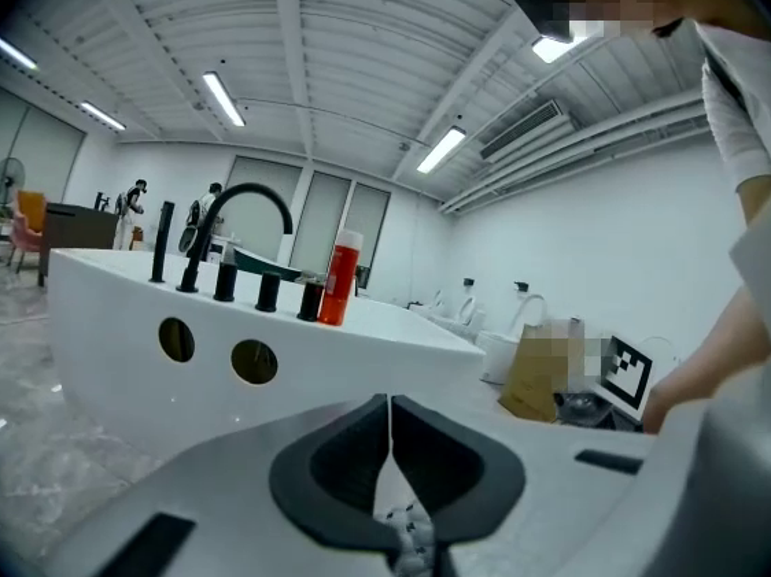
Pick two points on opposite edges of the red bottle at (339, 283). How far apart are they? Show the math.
Actual size ≈ 21.6 cm
Opposite edges: (330, 326), (351, 232)
Apparent size = √((351 − 330)² + (326 − 232)²) = 96 px
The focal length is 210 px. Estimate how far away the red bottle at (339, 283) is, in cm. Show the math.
Distance from the camera = focal length × actual size ÷ apparent size = 210 × 21.6 ÷ 96 = 47.2 cm
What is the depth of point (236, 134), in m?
2.90
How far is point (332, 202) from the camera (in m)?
3.98
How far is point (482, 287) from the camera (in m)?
3.22
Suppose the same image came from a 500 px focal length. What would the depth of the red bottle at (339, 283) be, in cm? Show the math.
Distance from the camera = focal length × actual size ÷ apparent size = 500 × 21.6 ÷ 96 = 112.5 cm
